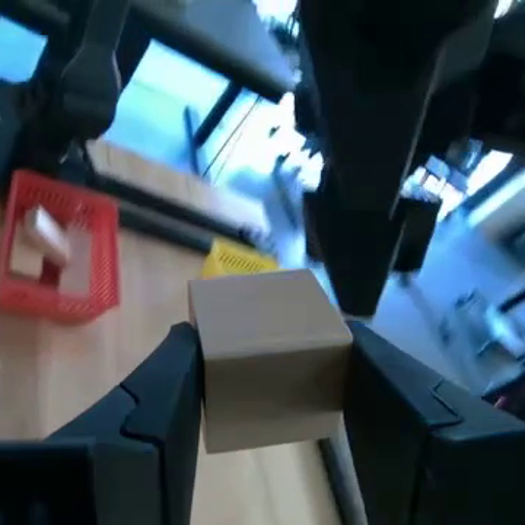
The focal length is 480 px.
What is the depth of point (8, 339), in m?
0.429
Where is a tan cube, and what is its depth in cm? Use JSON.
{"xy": [276, 337], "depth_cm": 9.0}
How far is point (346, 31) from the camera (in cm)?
14.2
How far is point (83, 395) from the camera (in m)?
0.438
